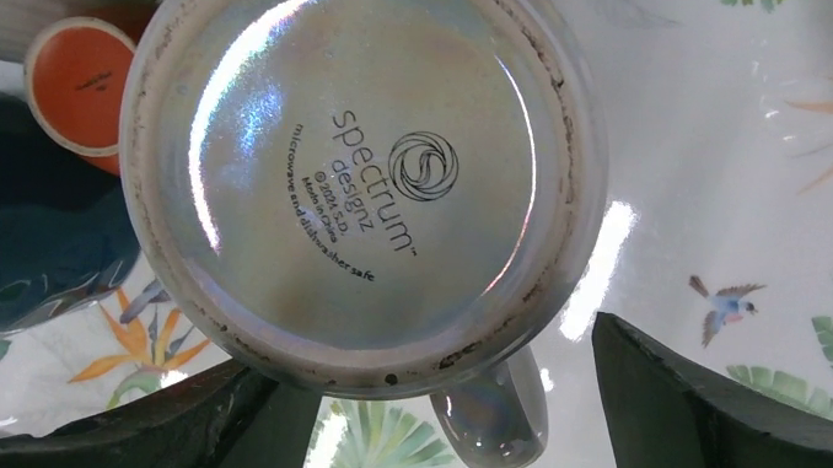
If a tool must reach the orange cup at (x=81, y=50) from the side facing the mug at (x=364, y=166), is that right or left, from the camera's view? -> right
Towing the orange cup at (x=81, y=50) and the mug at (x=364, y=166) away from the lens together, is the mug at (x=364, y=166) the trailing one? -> yes
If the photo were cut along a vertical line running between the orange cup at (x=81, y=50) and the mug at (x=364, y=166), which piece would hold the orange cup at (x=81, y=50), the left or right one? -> left
